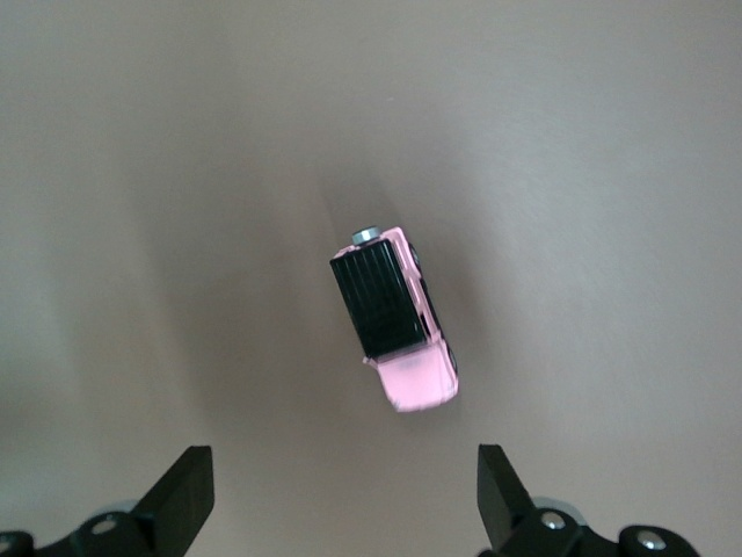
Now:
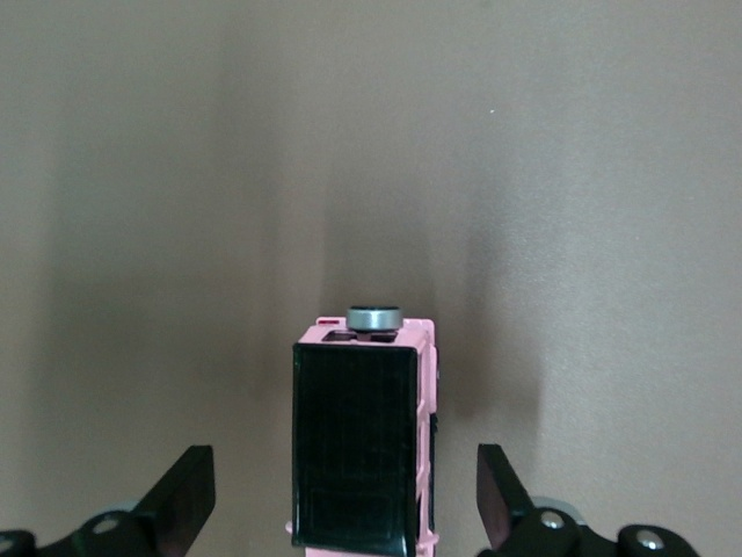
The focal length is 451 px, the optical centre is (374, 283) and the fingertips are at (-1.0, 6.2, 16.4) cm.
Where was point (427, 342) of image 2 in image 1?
[397, 237]
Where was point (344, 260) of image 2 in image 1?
[341, 214]
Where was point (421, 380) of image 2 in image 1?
[400, 255]
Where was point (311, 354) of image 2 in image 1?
[339, 262]
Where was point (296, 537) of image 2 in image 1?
[367, 357]
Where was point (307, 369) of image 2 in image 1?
[340, 270]
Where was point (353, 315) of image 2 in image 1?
[354, 237]
